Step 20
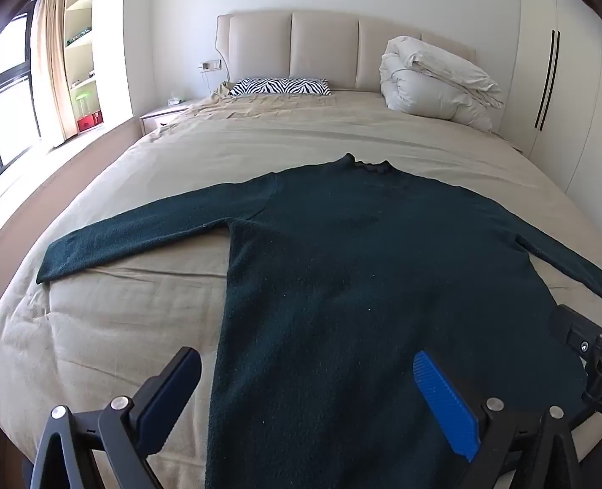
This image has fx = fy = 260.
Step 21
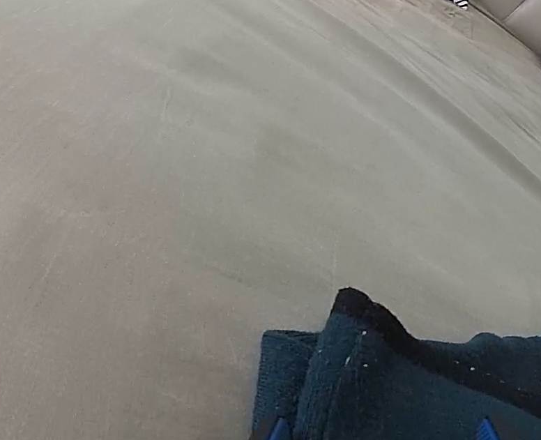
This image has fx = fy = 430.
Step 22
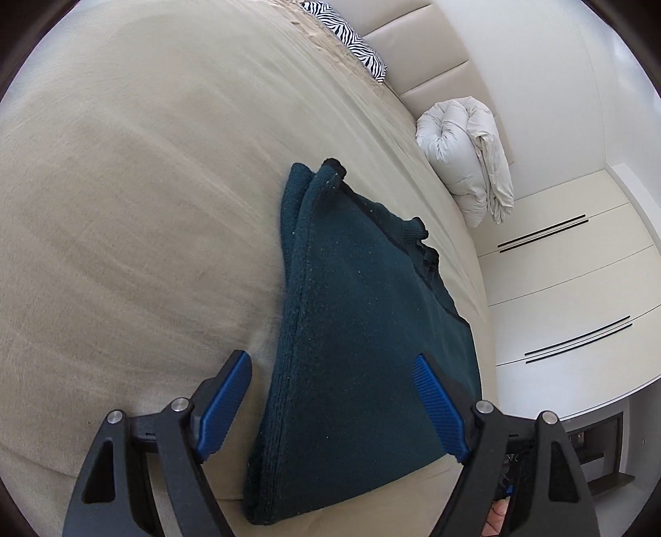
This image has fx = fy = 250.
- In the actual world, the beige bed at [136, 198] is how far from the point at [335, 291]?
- approx 13.5cm
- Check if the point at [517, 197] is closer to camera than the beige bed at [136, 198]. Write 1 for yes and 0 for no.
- 0
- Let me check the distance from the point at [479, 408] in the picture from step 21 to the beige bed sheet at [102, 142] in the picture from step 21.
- Just about 21.2cm.
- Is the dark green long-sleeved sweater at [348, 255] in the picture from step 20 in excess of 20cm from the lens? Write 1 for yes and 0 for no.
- 1
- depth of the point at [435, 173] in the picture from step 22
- It's roughly 109.3cm from the lens.
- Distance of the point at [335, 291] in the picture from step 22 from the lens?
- 17.4cm.
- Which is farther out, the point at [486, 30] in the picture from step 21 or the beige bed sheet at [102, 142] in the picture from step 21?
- Looks like the point at [486, 30] in the picture from step 21.
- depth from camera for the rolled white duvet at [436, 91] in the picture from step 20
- Around 103.2cm.
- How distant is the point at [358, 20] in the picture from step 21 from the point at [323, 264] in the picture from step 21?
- Roughly 38.5cm.
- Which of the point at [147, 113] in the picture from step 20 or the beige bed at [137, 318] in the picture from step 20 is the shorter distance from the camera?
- The beige bed at [137, 318] in the picture from step 20.
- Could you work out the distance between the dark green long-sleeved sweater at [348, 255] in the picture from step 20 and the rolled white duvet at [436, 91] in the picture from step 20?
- Roughly 125.7cm.
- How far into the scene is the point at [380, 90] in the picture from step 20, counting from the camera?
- I'd say 159.5cm.
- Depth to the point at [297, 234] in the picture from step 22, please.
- About 16.6cm from the camera.
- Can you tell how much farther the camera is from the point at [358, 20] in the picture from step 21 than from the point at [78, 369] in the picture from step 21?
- By about 34.8cm.
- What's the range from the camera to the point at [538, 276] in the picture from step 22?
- It's about 158.7cm away.
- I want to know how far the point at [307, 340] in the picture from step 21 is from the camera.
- About 16.2cm.
